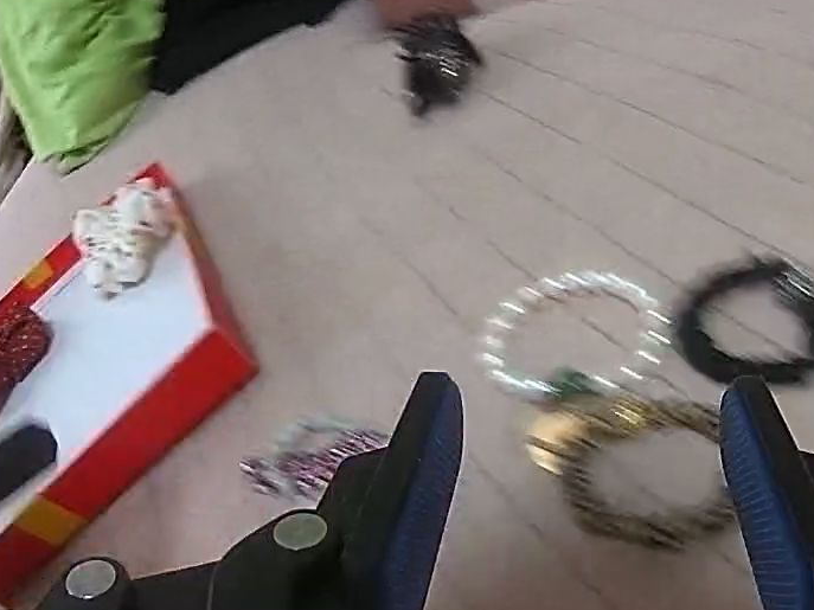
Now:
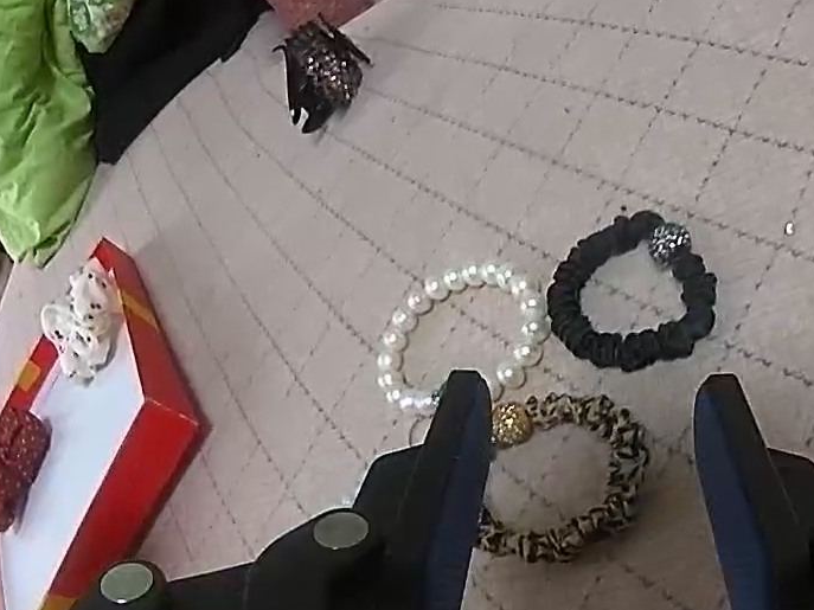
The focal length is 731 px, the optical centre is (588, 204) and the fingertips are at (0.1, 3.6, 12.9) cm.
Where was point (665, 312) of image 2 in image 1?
[785, 347]
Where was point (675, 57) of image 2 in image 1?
[806, 135]
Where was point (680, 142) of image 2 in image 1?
[807, 207]
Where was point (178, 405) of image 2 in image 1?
[236, 341]
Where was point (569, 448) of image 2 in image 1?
[680, 448]
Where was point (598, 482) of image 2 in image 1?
[708, 481]
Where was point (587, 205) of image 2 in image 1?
[715, 244]
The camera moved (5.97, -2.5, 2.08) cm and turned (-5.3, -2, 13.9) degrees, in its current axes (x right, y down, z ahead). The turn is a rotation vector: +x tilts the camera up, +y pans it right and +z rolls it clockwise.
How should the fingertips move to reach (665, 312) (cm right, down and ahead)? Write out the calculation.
In image 1: (785, 347)
Lens distortion: small
Corrected for the turn = (785, 347) rotated by (5.3, 2, -13.9) degrees = (831, 225)
Shift in x = 831 - 665 = 166 px
Pixels from centre = 831 - 588 = 243 px
Depth = (focal length * move right - pixels from centre * move ahead) / shift = (731 * 5.97 - 243 * 2.08) / 166 = (4364.07 - 505.44) / 166 = 3858.63 / 166 = 23.2 cm
Right of the camera = (x - centre x) * depth / focal length = (665 - 588) * 23.2 / 731 = 2.4 cm
Down from the camera = (y - centre y) * depth / focal length = (312 - 204) * 23.2 / 731 = 3.4 cm
From the fingertips = (right, down, depth) - fingertips = (2.4, 3.4, 23.2) - (0.1, 3.6, 12.9) = (2.3, -0.2, 10.3) cm
Would the fingertips close on that exact spot? no
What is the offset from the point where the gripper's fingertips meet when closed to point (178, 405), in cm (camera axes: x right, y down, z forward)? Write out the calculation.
In image 1: (236, 341)
Lens distortion: too large to triangulate
Depth ≈ 30.0 cm
Right of the camera ≈ -19.6 cm
Down from the camera ≈ 9.6 cm
From the fingertips = (right, down, depth) - fingertips = (-19.6, 9.6, 30.0) - (0.1, 3.6, 12.9) = (-19.7, 6.0, 17.1) cm
Would the fingertips close on that exact spot? no
